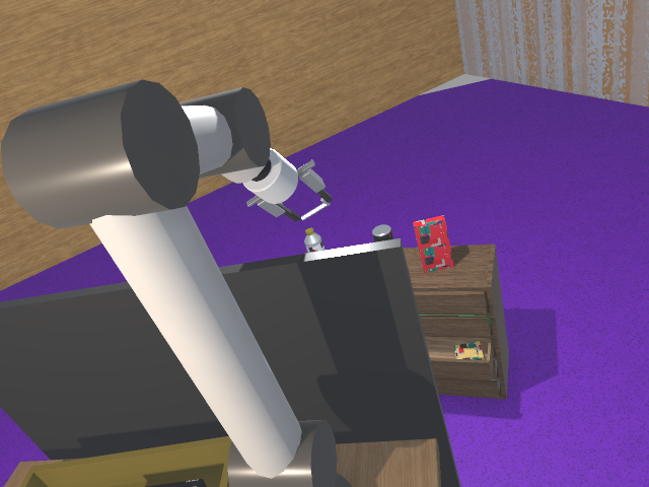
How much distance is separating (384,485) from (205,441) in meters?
0.30

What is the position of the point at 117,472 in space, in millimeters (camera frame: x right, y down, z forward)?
(-366, 404, 910)

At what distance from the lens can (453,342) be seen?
181.0cm

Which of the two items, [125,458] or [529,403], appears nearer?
[125,458]

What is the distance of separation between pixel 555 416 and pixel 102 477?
1.42 metres

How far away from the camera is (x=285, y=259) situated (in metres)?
0.75

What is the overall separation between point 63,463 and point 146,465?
15.6cm

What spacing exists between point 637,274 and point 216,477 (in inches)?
76.57

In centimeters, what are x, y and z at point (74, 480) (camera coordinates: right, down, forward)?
(-45.0, 42.7, 92.9)

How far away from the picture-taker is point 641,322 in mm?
1926

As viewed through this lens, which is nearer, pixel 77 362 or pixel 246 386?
pixel 246 386

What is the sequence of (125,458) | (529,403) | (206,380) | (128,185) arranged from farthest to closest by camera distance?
(529,403) > (125,458) > (206,380) > (128,185)

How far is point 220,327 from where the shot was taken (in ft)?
1.67

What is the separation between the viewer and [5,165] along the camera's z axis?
40.2cm

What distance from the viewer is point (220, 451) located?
866mm

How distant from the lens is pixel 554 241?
243.9 cm

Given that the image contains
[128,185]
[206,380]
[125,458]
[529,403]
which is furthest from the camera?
[529,403]

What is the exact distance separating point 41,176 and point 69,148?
3.6cm

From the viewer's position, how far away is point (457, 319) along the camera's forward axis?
164.6 centimetres

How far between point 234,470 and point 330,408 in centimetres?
28.3

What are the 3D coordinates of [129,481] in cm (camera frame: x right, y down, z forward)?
(-35.0, 42.6, 92.5)

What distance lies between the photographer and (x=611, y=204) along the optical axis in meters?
2.55
